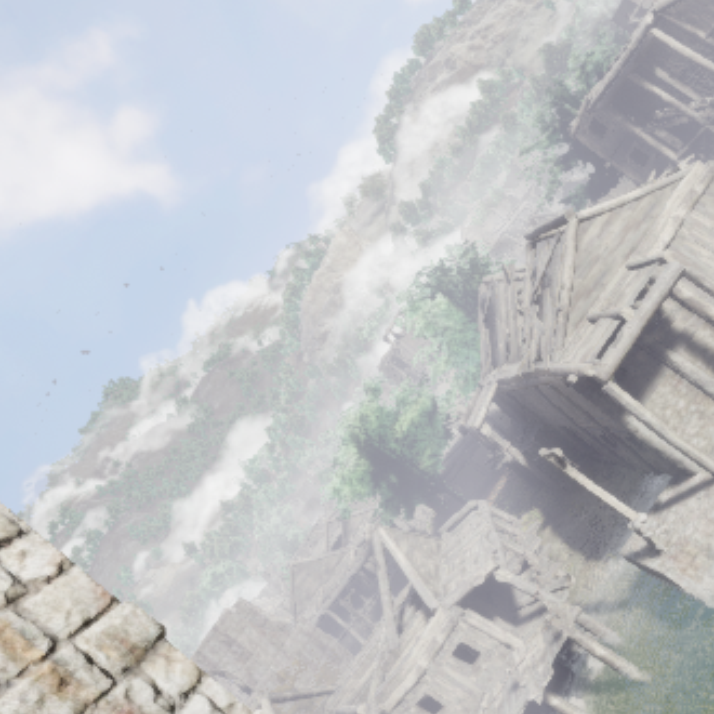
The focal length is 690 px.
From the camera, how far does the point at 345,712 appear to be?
26.3 metres

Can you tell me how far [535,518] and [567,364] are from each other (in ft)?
44.5

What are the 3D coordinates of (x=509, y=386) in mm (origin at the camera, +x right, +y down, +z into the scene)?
(6979, 1414, 31553)

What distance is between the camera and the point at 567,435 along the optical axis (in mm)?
31452

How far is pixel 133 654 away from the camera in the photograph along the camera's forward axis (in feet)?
11.9

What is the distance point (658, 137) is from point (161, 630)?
41271mm

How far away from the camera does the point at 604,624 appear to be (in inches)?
970

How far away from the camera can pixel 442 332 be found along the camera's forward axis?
145 feet

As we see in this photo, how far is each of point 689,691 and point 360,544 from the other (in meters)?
36.5

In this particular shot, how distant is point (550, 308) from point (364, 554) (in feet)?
104

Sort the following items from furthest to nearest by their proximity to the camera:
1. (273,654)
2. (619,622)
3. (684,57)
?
(273,654), (684,57), (619,622)

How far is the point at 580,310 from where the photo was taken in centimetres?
2423

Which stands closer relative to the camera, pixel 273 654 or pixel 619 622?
pixel 619 622

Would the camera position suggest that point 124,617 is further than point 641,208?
No

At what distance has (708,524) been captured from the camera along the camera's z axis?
795 inches

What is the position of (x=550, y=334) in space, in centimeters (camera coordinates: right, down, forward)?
(682, -74, 2438)

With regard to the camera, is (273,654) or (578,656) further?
(273,654)

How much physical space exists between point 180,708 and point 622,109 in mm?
42570

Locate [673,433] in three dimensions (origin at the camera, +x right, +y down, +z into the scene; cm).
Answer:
(978, 242, 2123)

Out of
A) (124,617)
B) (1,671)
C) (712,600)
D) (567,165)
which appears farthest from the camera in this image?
(567,165)

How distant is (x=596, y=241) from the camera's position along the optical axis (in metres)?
24.4

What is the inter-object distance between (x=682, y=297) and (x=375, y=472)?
25502mm

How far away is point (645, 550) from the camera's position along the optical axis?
2246 cm
